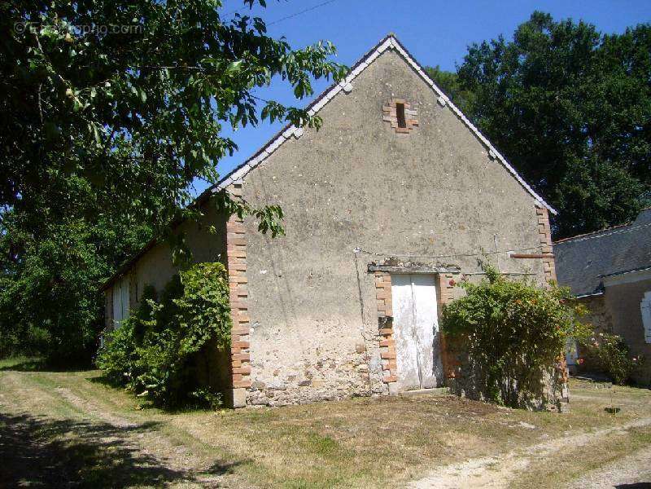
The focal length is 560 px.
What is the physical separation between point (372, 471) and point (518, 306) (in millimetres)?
5674

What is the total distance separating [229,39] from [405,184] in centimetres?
624

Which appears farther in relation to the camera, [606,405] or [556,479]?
[606,405]

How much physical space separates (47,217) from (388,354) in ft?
21.6

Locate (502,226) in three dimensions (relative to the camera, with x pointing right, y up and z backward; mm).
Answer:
(4032, 417, -12859)

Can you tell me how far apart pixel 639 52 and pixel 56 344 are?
3114cm

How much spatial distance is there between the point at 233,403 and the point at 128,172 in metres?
4.67

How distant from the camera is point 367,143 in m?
11.6

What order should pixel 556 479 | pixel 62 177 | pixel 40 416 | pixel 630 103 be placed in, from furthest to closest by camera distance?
1. pixel 630 103
2. pixel 40 416
3. pixel 62 177
4. pixel 556 479

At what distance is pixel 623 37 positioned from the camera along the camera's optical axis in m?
30.0

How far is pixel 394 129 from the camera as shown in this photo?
39.1ft

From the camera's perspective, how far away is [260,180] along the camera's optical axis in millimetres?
10398

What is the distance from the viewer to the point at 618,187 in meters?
27.1

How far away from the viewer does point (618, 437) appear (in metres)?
9.12

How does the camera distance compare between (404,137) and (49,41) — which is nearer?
(49,41)

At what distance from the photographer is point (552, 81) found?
29641mm

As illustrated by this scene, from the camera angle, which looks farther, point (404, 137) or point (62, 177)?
point (404, 137)

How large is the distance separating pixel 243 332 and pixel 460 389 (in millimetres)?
4927

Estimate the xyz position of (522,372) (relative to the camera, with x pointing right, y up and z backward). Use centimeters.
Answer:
(418, -272, -1200)

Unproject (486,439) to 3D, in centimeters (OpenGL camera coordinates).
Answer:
(242, -294, -851)

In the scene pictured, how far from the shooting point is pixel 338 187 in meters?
11.1

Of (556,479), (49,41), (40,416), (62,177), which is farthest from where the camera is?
(40,416)

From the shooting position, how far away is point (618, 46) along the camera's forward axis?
29734 mm
